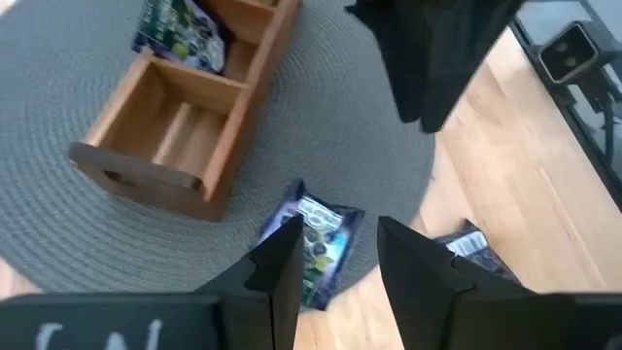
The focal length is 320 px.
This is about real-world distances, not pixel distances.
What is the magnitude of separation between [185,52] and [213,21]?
0.040 m

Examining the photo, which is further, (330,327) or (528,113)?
(528,113)

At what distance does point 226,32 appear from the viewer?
26.0 cm

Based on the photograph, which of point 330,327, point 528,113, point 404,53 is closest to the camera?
point 404,53

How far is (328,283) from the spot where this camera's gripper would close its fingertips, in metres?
0.114

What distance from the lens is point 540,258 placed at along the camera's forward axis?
25.3 centimetres

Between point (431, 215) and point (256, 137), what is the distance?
15.4 centimetres

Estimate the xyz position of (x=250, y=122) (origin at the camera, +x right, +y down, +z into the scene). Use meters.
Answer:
(-0.046, -0.040, 0.228)

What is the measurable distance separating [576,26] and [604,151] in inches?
4.87

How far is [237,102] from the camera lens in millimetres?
203

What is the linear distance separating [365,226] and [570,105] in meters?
0.264

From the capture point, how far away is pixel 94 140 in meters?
0.176

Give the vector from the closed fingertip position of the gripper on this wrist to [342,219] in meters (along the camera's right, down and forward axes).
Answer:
(0.010, 0.010, 0.111)

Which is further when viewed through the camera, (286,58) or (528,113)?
(528,113)

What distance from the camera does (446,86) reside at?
0.162m

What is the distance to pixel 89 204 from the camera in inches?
8.31

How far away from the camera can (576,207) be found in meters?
0.279

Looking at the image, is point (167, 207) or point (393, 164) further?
point (393, 164)

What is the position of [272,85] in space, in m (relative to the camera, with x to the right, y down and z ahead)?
(-0.036, -0.080, 0.273)

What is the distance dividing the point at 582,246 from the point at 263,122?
0.945 ft

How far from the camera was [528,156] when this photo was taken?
0.292 m

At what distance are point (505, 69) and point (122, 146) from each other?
0.365m

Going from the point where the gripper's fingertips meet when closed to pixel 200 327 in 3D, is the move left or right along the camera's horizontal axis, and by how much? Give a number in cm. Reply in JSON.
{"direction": "left", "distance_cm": 2.3}

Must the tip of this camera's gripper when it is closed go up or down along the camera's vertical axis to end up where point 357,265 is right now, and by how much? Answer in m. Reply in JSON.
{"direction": "down", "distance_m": 0.043}

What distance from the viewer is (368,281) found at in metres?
0.223

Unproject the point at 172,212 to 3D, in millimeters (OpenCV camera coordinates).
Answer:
(-98, 24, 218)

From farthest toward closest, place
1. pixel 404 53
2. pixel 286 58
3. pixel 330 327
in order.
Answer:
pixel 286 58 > pixel 330 327 > pixel 404 53
